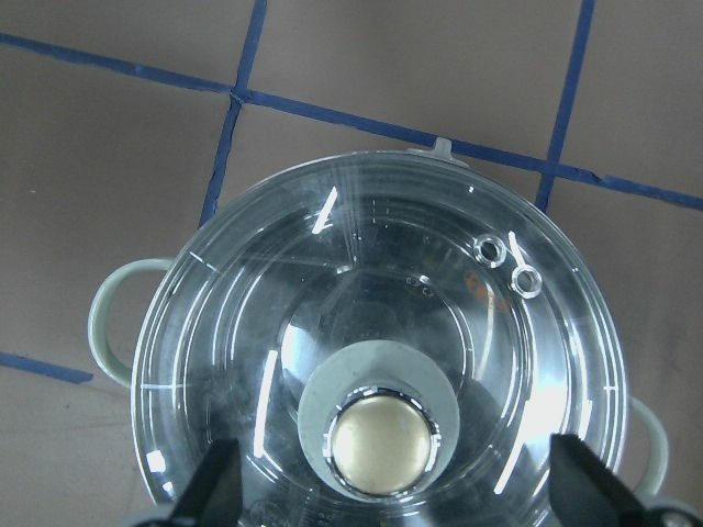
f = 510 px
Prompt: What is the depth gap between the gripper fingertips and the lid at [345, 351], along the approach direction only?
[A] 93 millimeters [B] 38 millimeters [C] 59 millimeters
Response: C

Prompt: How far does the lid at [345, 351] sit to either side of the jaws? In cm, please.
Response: 1.6 centimeters left

